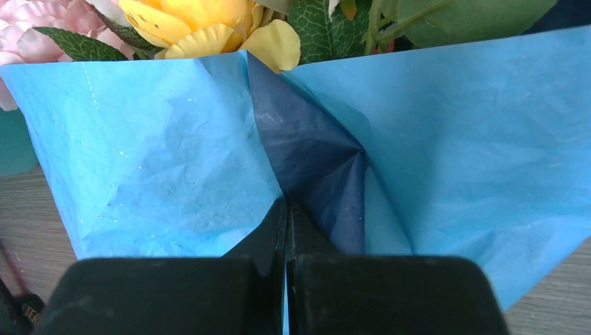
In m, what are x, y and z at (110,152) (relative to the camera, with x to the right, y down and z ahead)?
(-0.089, -0.009, 0.147)

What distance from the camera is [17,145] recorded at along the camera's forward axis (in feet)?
0.754

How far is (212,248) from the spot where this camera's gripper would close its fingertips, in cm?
4.5

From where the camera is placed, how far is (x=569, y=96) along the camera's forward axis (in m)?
0.093

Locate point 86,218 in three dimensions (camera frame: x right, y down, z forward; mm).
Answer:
(-110, 25, 159)

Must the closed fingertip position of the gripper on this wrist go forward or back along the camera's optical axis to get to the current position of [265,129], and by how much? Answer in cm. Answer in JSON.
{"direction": "back", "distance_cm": 2.7}

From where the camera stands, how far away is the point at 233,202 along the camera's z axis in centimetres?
14.7

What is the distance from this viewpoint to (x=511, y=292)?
0.114 metres

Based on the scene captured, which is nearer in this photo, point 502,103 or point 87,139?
point 502,103

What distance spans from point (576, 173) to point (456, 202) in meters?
0.037

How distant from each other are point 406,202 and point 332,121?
0.044m

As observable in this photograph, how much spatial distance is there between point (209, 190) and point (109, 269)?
115mm

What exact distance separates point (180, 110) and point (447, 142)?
11.0 centimetres

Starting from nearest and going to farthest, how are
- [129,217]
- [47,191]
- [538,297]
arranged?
[538,297]
[129,217]
[47,191]

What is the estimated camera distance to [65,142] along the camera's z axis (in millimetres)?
152

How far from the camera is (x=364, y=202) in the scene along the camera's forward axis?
0.125 meters

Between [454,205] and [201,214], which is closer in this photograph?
[454,205]

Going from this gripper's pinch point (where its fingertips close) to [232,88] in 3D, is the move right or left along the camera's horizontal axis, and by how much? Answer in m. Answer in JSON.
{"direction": "left", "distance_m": 0.022}

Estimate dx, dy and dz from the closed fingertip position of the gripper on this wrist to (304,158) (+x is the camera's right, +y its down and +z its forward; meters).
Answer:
(0.008, -0.024, -0.023)

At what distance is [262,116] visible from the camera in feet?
0.397

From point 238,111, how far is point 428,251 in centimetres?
9.7

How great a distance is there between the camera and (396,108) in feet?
0.369

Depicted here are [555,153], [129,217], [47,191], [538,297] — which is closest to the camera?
[555,153]

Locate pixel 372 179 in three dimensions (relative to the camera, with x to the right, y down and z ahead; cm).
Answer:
(3.4, 0.3, 12.8)

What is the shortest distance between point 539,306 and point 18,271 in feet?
1.560

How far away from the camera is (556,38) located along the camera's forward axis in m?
0.090
